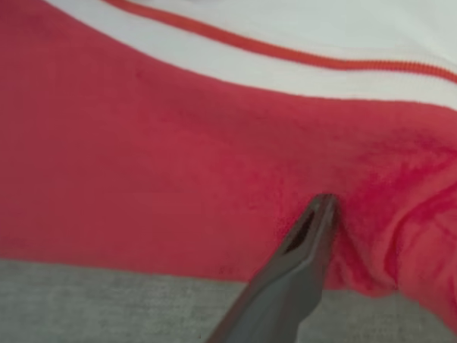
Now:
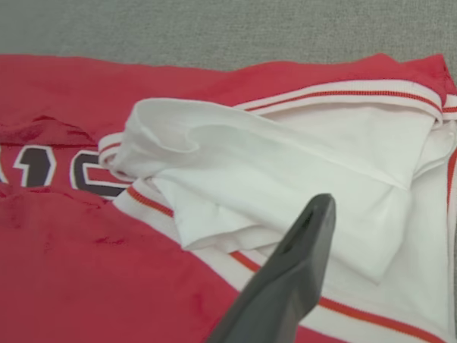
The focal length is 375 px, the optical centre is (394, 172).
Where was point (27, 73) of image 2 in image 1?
out of view
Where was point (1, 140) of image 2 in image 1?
out of view
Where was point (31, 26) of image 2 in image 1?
out of view
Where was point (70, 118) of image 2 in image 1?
out of view
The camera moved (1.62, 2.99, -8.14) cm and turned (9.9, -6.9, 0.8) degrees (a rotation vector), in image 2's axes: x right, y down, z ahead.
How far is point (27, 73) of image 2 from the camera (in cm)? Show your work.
In image 1: out of view, so can't triangulate
Estimated depth ≈ 20.7 cm
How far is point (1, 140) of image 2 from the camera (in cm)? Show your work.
In image 1: out of view, so can't triangulate
Estimated depth ≈ 19.6 cm
